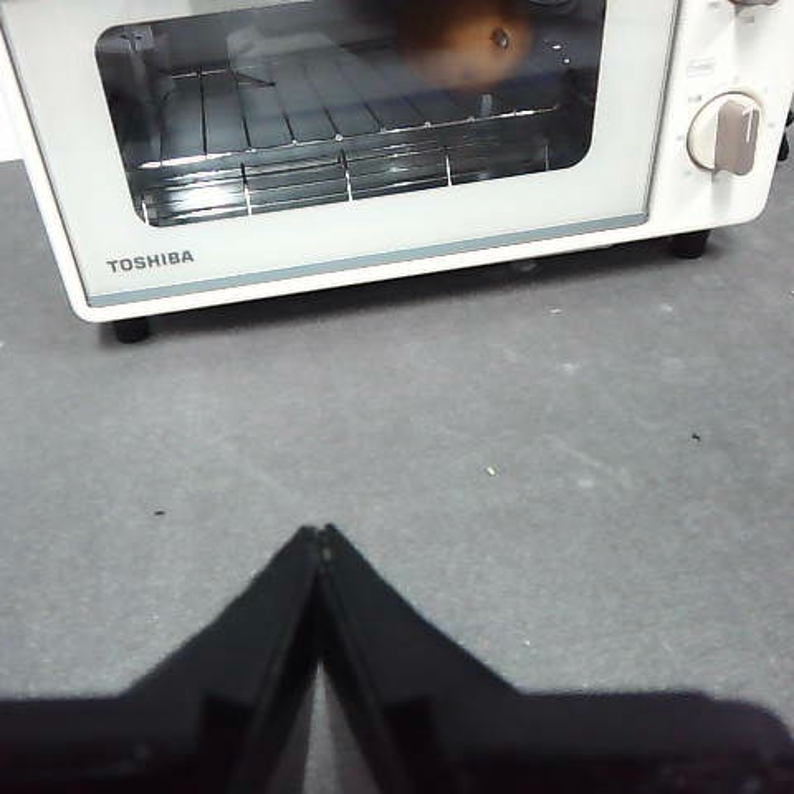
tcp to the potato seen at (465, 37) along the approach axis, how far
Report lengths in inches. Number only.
10.4

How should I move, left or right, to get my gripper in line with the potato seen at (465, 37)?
right

